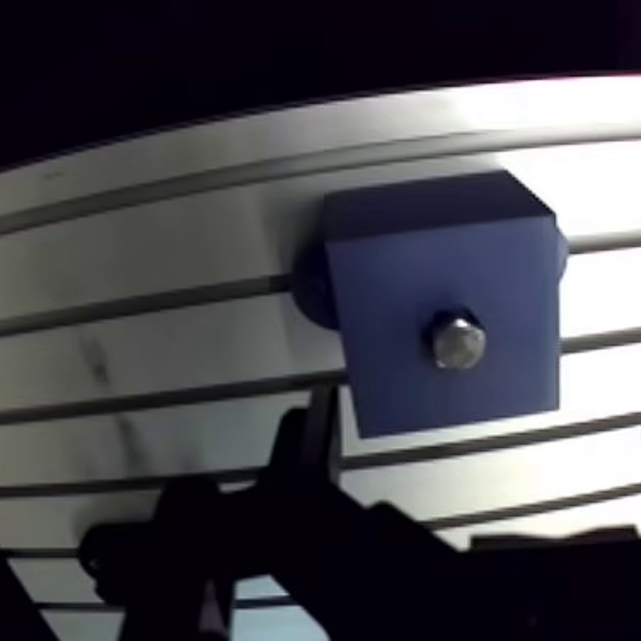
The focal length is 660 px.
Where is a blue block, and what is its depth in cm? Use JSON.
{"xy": [444, 246], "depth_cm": 20.4}
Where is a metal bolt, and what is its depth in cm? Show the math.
Location: (456, 329)
Endpoints: (430, 340), (485, 340)
Size in pixels = 485 - 430 = 55 px
True size ~ 1.8 cm
Distance from the camera = focal length * true size / size in pixels = 660 * 1.8 / 55 = 21.6 cm
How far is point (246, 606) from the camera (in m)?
0.372
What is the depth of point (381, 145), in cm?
26.2
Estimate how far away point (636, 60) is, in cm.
24.6
